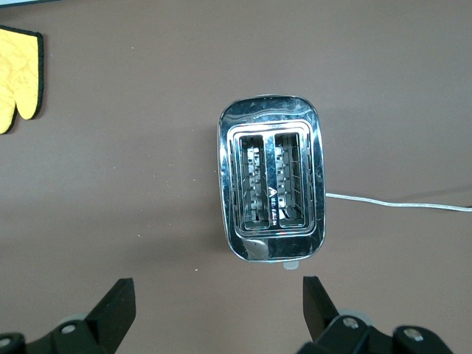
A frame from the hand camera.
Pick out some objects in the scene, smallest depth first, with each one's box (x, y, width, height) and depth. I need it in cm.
- silver toaster: [218, 95, 107, 169]; 41.4 cm
- yellow oven mitt: [0, 26, 44, 108]; 58.7 cm

